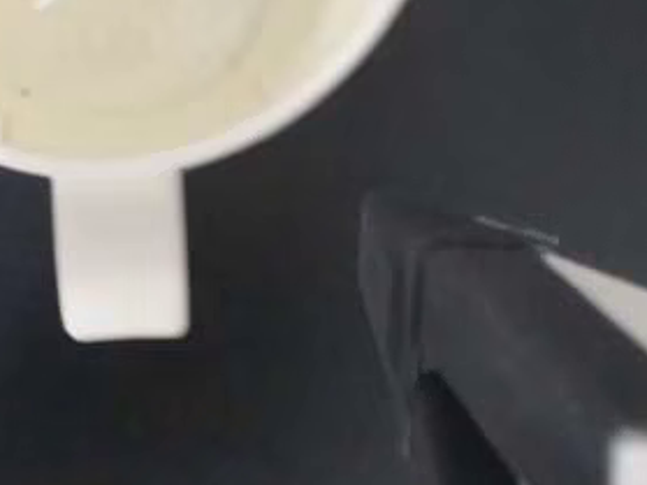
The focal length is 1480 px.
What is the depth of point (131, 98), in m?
0.248
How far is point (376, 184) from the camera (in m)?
0.247
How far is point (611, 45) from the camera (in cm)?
24.7
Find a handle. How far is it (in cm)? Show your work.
Location: (117, 226)
Edge pixels: (57, 261), (184, 255)
Span in the image = √((184 - 57)² + (261 - 255)²) = 127 px
Real span ≈ 1.5 cm
Depth = focal length · real span / span in the image = 1480 · 1.5 / 127 = 17.5 cm
